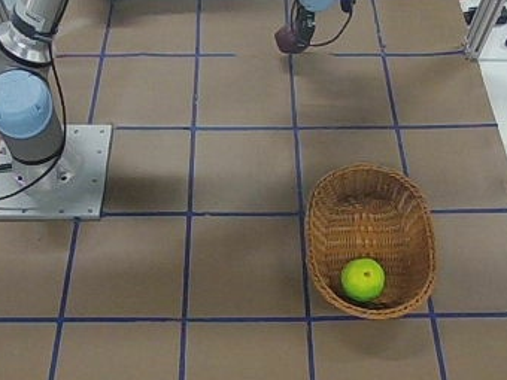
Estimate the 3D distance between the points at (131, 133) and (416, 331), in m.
0.770
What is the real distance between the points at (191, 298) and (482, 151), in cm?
74.4
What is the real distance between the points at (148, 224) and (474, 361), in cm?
69.7
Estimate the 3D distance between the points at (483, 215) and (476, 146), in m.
0.188
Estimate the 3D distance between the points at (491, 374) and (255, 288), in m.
0.462
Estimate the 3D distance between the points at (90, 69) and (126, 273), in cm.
59.5
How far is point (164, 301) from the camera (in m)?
1.082
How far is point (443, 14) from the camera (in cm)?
149.5
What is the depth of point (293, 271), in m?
1.113
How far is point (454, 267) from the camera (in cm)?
111.3
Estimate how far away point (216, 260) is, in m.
1.125
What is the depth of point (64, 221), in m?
1.175
